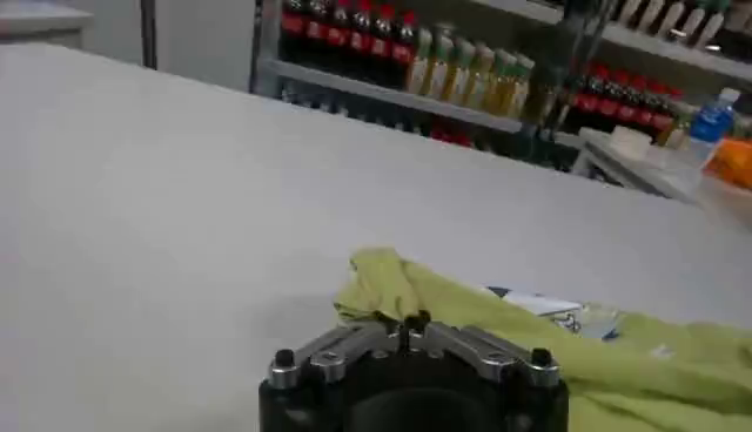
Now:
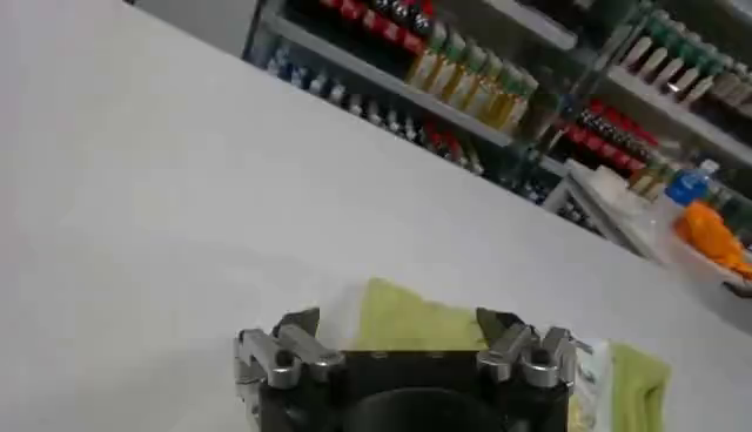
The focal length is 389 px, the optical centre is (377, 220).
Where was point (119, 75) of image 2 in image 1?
[113, 111]
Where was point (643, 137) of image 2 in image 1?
[663, 92]
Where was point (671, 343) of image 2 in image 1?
[698, 266]
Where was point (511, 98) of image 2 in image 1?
[511, 82]
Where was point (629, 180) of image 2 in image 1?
[655, 136]
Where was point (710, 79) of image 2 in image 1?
[720, 15]
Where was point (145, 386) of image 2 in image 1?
[111, 311]
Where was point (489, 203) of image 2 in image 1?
[479, 168]
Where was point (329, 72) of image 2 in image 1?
[332, 100]
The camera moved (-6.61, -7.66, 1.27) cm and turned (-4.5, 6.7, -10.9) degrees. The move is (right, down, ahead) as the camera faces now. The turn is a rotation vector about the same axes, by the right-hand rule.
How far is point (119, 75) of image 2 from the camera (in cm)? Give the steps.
Match in image 1: (113, 111)
Lens distortion: small
With the camera's turn undone = (113, 111) rotated by (4.5, -6.7, 10.9) degrees = (63, 6)
Parallax in y = 6 - 75 = -69 px
Pixels from centre = 6 - 220 = -214 px
Depth = (focal length × move down - pixels from centre × move ahead) / parallax = (389 × (-7.66) - (-214) × 1.27) / (-69) = (-2979.74 - (-271.78)) / (-69) = -2707.96 / (-69) = 39.2 cm
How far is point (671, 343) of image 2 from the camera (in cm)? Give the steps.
Match in image 1: (698, 266)
Lens distortion: small
With the camera's turn undone = (698, 266) rotated by (4.5, -6.7, 10.9) degrees = (615, 283)
Parallax in y = 283 - 343 = -60 px
Pixels from centre = 283 - 220 = 63 px
Depth = (focal length × move down - pixels from centre × move ahead) / parallax = (389 × (-7.66) - 63 × 1.27) / (-60) = (-2979.74 - 80.01) / (-60) = -3059.75 / (-60) = 51.0 cm
